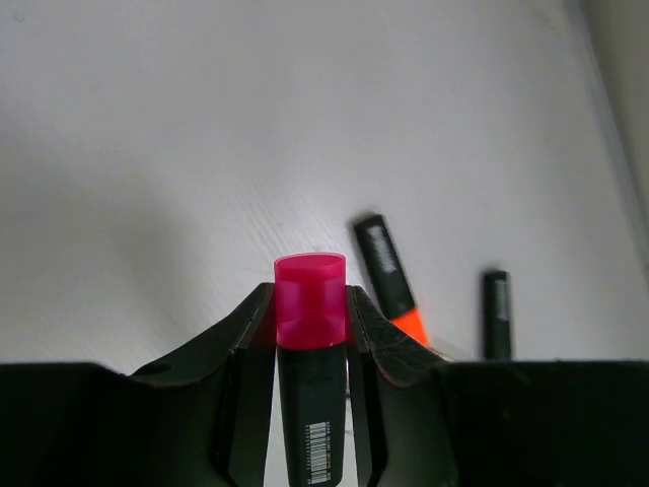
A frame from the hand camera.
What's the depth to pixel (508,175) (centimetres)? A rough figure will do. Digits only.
33
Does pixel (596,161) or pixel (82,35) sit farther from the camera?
pixel (596,161)
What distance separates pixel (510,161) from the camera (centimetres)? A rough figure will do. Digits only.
33
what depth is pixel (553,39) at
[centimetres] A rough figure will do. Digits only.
33
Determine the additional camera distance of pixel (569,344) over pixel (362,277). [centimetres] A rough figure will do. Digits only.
11
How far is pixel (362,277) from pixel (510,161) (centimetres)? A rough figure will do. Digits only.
16
